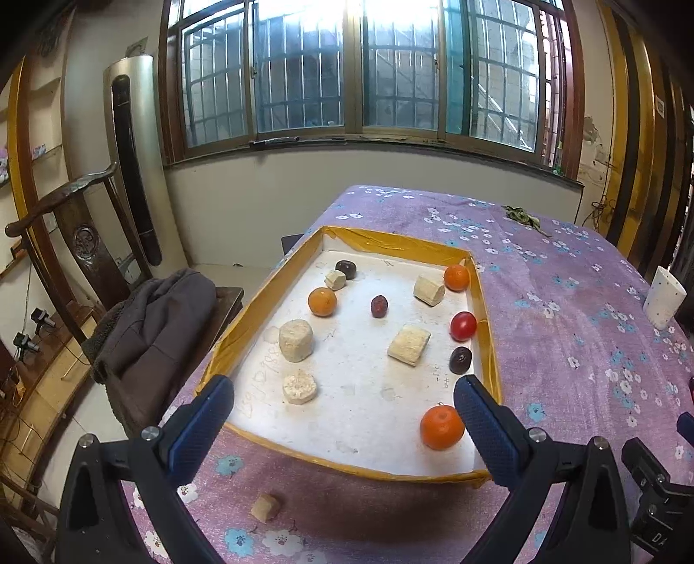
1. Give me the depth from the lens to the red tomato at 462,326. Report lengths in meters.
Approximately 0.255 m.
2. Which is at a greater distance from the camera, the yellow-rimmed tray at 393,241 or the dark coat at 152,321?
The dark coat.
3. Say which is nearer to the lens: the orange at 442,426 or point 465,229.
The orange at 442,426.
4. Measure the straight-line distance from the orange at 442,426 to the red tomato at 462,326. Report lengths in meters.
Approximately 0.122 m.
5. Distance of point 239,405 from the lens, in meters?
Approximately 0.201 m.
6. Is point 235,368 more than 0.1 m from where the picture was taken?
Yes.
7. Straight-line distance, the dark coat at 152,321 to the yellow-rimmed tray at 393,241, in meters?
Approximately 0.612 m.
